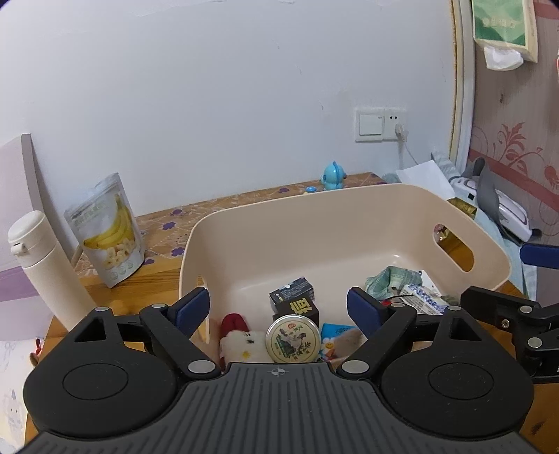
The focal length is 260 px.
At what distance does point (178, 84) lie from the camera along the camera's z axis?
0.442m

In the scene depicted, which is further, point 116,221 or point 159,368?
point 116,221

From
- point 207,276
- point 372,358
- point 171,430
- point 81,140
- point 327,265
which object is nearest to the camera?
point 171,430

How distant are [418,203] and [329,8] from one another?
1.568 feet

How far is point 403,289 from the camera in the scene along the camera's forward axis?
24.4 centimetres

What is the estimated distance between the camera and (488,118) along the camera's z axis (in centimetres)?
53.7

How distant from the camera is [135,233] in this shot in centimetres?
40.2

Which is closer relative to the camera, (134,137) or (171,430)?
(171,430)

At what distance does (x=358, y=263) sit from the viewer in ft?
1.180

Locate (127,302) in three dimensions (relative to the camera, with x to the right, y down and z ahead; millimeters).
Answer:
(-225, 110, 331)

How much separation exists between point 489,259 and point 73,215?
0.521 metres

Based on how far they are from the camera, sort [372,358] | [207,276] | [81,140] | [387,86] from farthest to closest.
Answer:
[387,86], [81,140], [207,276], [372,358]

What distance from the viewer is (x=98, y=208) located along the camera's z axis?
0.327 metres

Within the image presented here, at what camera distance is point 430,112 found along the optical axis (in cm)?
62.5

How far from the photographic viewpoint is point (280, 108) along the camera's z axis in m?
0.529

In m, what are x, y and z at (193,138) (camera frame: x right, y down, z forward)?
(-0.181, -0.193, 0.512)

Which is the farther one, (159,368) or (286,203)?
(286,203)

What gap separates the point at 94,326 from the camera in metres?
0.075

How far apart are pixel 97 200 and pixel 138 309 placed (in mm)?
175

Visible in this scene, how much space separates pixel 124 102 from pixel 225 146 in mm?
247

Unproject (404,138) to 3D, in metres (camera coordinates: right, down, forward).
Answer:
(0.348, -0.251, 0.632)

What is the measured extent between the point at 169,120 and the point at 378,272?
48.4 centimetres

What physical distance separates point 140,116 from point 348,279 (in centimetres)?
50.0
